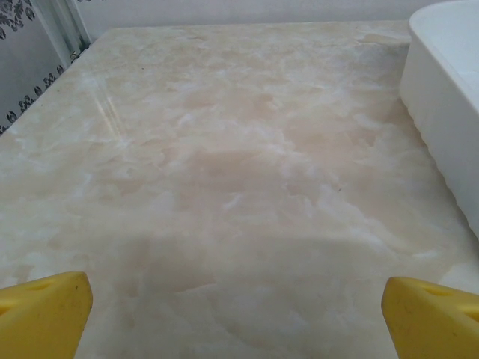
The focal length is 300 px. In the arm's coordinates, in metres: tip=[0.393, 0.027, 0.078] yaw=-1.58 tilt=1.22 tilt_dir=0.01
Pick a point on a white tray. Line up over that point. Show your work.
White tray: pixel (439, 84)
Spot straight below the gripper: (242, 346)
Error right in the image ≈ 0.125 m
Error up in the image ≈ 0.128 m
Image right, in the arm's axes = (cos(yaw), sin(yaw)) = (cos(-1.58), sin(-1.58)) = (-0.009, -1.000)
Image up, in the arm's axes = (-sin(yaw), cos(yaw)) = (1.000, -0.009)
Move = error right × image right + error up × image up = 0.125 × (-0.009, -1.000) + 0.128 × (1.000, -0.009) = (0.127, -0.126) m
Goal = tip + move = (0.393, 0.027) + (0.127, -0.126) = (0.520, -0.099) m
Length of the move = √(0.127² + (-0.126)²) = 0.179 m
Lined up already (within 0.02 m)? 0.179 ≥ 0.02, so no
